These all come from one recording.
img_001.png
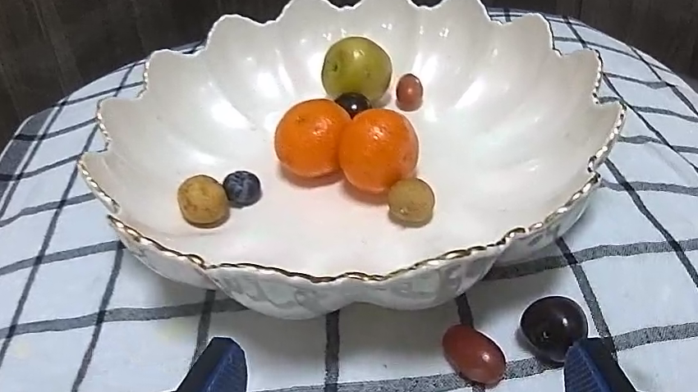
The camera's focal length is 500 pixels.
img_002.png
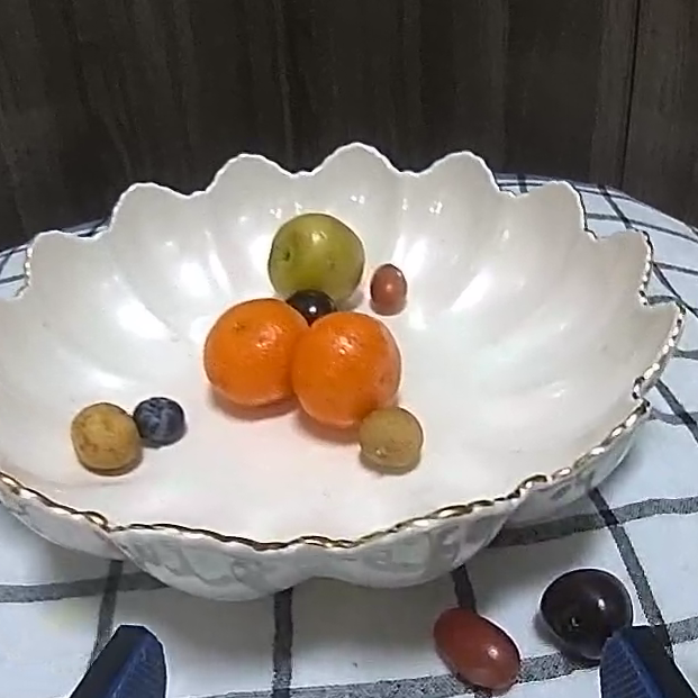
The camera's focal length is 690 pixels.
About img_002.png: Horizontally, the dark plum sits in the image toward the right.
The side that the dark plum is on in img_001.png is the right.
